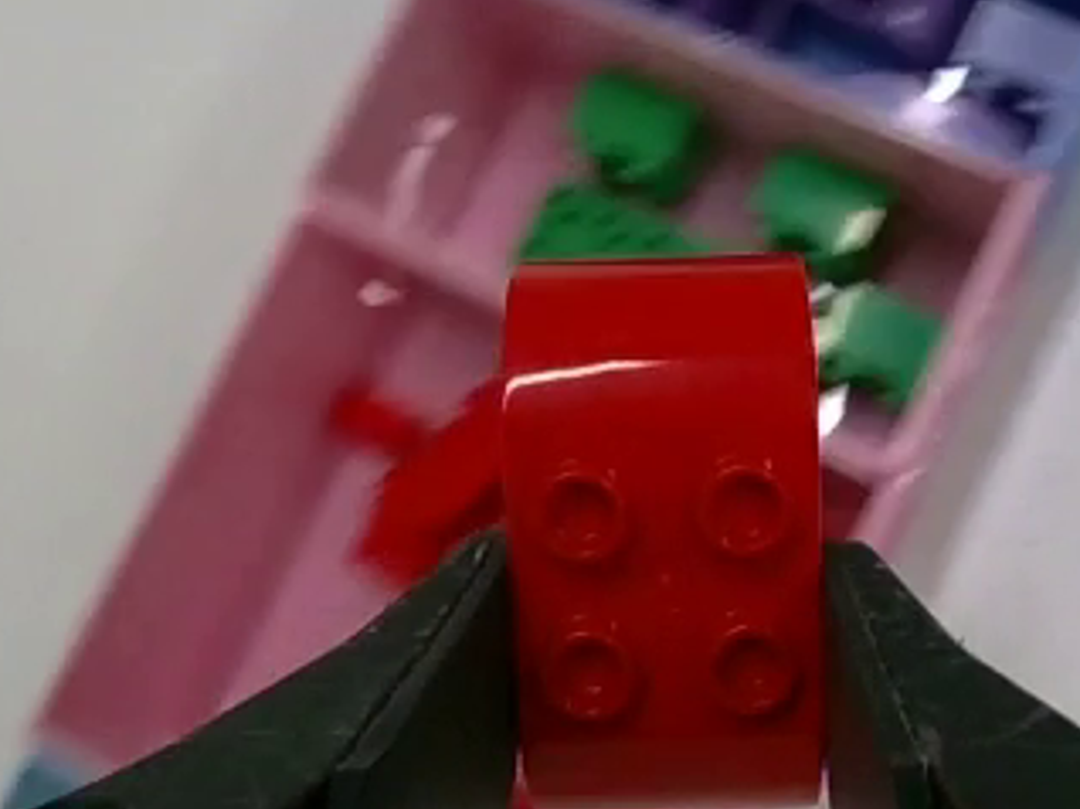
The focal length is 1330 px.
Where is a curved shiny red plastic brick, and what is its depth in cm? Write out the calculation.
Location: (660, 375)
Edge pixels: (653, 264), (674, 807)
Span in pixels = √((674 − 653)² + (807 − 264)²) = 543 px
Actual span ≈ 5.7 cm
Distance = focal length × actual span / span in pixels = 1330 × 5.7 / 543 = 14.0 cm
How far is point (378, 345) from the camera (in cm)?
38.6
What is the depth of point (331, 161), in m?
0.332
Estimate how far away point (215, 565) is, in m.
0.360
